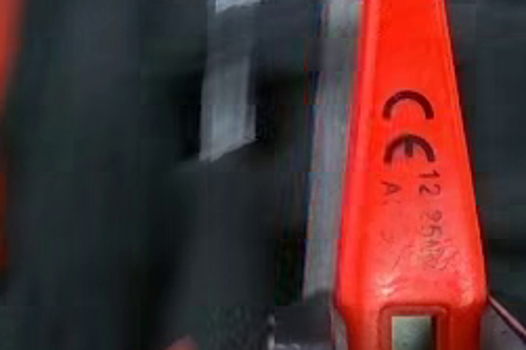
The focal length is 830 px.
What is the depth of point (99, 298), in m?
0.148
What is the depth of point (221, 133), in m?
0.162
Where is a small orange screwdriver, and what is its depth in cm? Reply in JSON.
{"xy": [403, 189], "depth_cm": 9.3}
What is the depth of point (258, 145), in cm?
16.1
